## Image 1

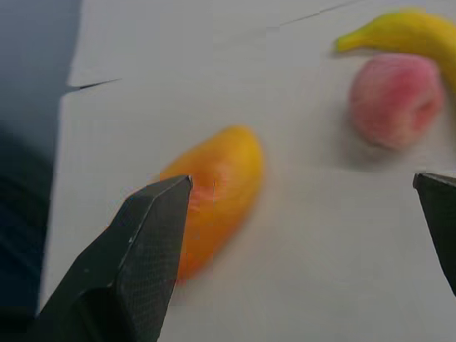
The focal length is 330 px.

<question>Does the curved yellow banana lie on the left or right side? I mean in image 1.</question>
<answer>right</answer>
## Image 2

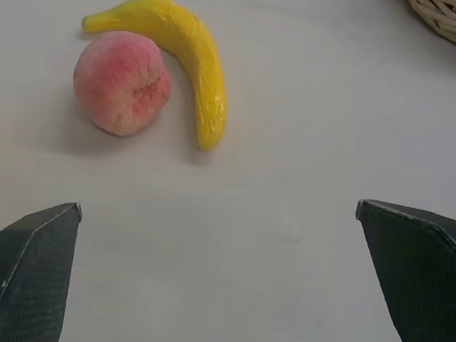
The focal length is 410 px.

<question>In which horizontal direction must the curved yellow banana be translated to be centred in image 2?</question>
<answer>right</answer>
